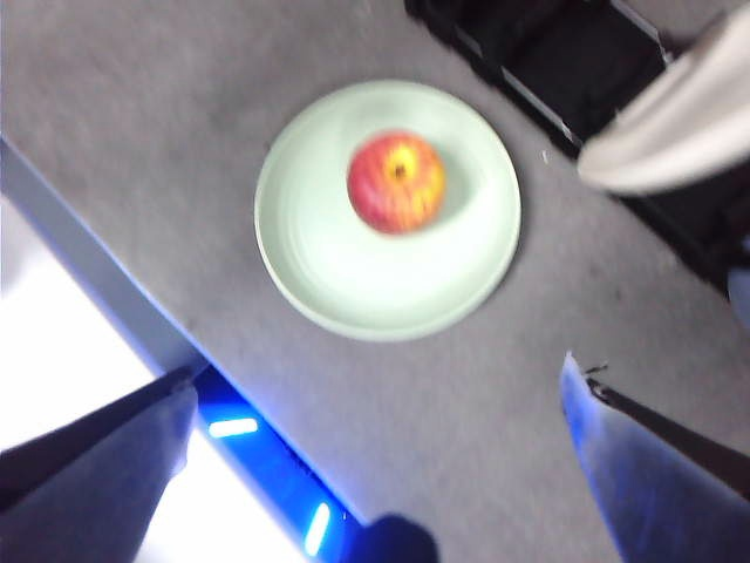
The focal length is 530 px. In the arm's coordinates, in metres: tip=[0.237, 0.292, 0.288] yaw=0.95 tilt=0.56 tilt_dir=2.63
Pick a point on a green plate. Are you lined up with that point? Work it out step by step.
Green plate: at (360, 282)
Spot straight below the gripper: (402, 380)
Gap right in the image ≈ -0.034 m
Gap up in the image ≈ 0.075 m
Image right, in the arm's axes = (cos(yaw), sin(yaw)) = (cos(0.95), sin(0.95)) = (0.582, 0.813)
Image up, in the arm's axes = (-sin(yaw), cos(yaw)) = (-0.813, 0.582)
Move = gap right × image right + gap up × image up = -0.034 × (0.582, 0.813) + 0.075 × (-0.813, 0.582) = (-0.081, 0.016) m
Target = tip + move = (0.237, 0.292) + (-0.081, 0.016) = (0.156, 0.308) m
Distance to move = √((-0.081)² + 0.016²) = 0.083 m
Lined up (within 0.02 m)? 0.083 ≥ 0.02, so no
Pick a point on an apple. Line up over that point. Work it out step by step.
Apple: at (396, 173)
Spot straight below the gripper: (402, 380)
Gap right in the image ≈ -0.005 m
Gap up in the image ≈ 0.139 m
Image right, in the arm's axes = (cos(yaw), sin(yaw)) = (cos(0.95), sin(0.95)) = (0.582, 0.813)
Image up, in the arm's axes = (-sin(yaw), cos(yaw)) = (-0.813, 0.582)
Move = gap right × image right + gap up × image up = -0.005 × (0.582, 0.813) + 0.139 × (-0.813, 0.582) = (-0.116, 0.077) m
Target = tip + move = (0.237, 0.292) + (-0.116, 0.077) = (0.121, 0.369) m
Distance to move = √((-0.116)² + 0.077²) = 0.139 m
Already lined up (within 0.02 m)? 0.139 ≥ 0.02, so no
